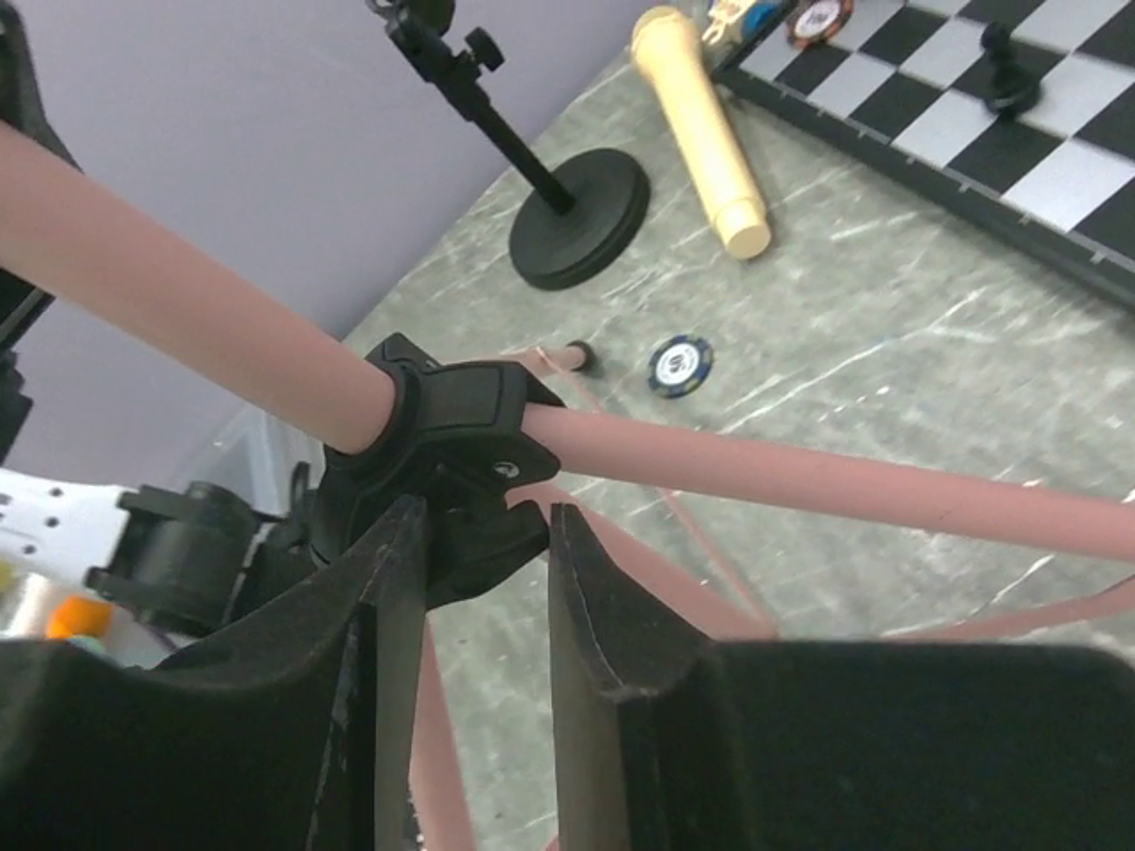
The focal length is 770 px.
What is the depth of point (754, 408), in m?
0.396
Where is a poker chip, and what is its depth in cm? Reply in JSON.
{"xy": [681, 364], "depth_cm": 43.7}
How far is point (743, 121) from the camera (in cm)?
49.9
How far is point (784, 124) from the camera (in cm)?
47.6
